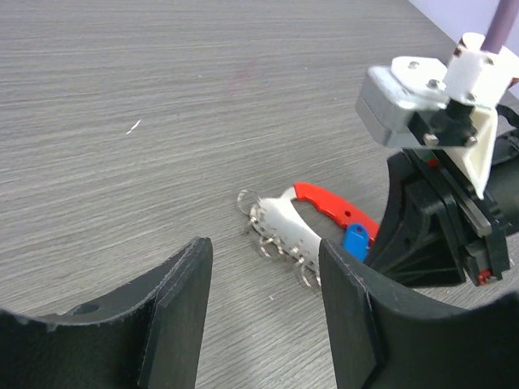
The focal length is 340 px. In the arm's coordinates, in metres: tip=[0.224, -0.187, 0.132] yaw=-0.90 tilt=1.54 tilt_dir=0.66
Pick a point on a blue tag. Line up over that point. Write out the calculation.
Blue tag: pixel (356, 237)
Spot straight below the gripper: (220, 328)
Gap right in the picture ≈ 0.115 m
Gap up in the picture ≈ 0.087 m
Picture right, in the arm's axes = (cos(yaw), sin(yaw)) = (cos(-0.90), sin(-0.90)) = (0.622, -0.783)
Picture up, in the arm's axes = (-sin(yaw), cos(yaw)) = (0.783, 0.622)
Move = gap right * picture right + gap up * picture up = 0.115 * (0.622, -0.783) + 0.087 * (0.783, 0.622) = (0.140, -0.036) m
Goal = tip + move = (0.224, -0.187) + (0.140, -0.036) = (0.364, -0.223) m
Distance to move = sqrt(0.140^2 + (-0.036)^2) = 0.145 m
Lined up before moving (within 0.02 m)? 0.145 >= 0.02, so no
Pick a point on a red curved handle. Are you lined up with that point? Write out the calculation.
Red curved handle: pixel (329, 204)
Spot straight below the gripper: (220, 328)
Gap right in the picture ≈ 0.094 m
Gap up in the picture ≈ 0.122 m
Picture right, in the arm's axes = (cos(yaw), sin(yaw)) = (cos(-0.90), sin(-0.90)) = (0.622, -0.783)
Picture up, in the arm's axes = (-sin(yaw), cos(yaw)) = (0.783, 0.622)
Move = gap right * picture right + gap up * picture up = 0.094 * (0.622, -0.783) + 0.122 * (0.783, 0.622) = (0.154, 0.002) m
Goal = tip + move = (0.224, -0.187) + (0.154, 0.002) = (0.378, -0.185) m
Distance to move = sqrt(0.154^2 + 0.002^2) = 0.154 m
Lined up (within 0.02 m)? 0.154 >= 0.02, so no
